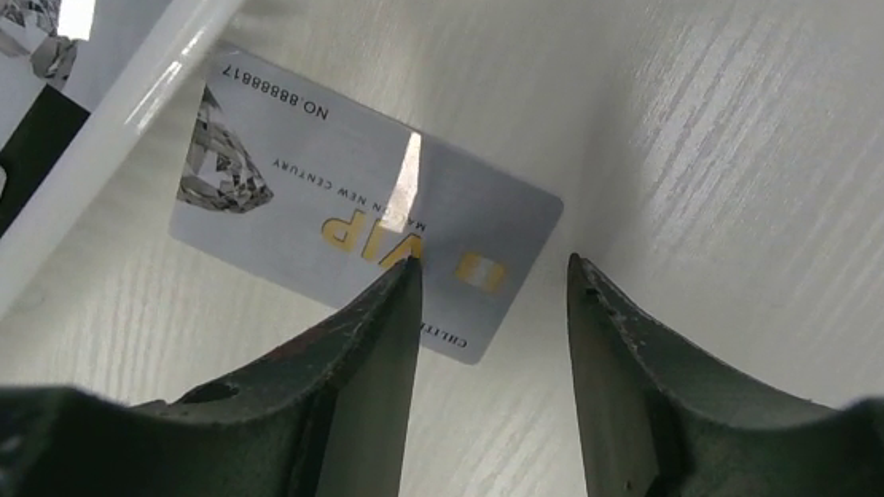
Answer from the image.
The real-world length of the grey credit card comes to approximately eight centimetres.
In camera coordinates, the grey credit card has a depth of fifteen centimetres.
